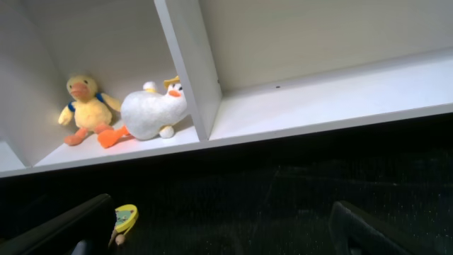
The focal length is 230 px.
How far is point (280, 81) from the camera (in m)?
0.466
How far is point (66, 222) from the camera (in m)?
0.070
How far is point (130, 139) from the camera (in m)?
0.386
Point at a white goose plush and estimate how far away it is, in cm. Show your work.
Location: (153, 110)
Edge pixels: (136, 91), (145, 138)
Size in pixels = sqrt((145 - 136)^2 + (138 - 91)^2) = 48 px
Physical size: about 7.4 cm
Distance = focal length * physical size / size in pixels = 230 * 7.4 / 48 = 35.5 cm
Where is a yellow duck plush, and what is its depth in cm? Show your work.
Location: (88, 108)
Edge pixels: (83, 139), (96, 84)
Size in pixels = sqrt((96 - 83)^2 + (139 - 84)^2) = 57 px
Physical size: about 10.9 cm
Distance = focal length * physical size / size in pixels = 230 * 10.9 / 57 = 44.0 cm
